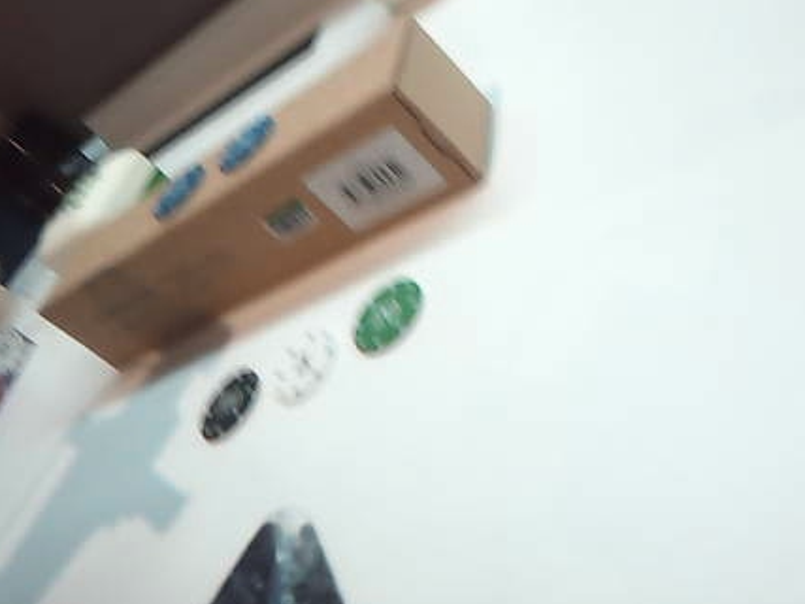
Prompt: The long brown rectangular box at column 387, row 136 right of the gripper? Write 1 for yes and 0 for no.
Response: 1

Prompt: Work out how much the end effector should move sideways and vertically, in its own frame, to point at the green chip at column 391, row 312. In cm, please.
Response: 1.5 cm right, 16.1 cm down.

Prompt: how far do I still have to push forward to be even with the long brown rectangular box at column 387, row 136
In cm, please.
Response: About 28.2 cm.

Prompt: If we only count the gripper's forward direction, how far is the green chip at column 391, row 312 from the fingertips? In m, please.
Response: About 0.232 m.

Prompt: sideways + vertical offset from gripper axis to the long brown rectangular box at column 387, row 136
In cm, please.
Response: 1.2 cm right, 10.0 cm down.

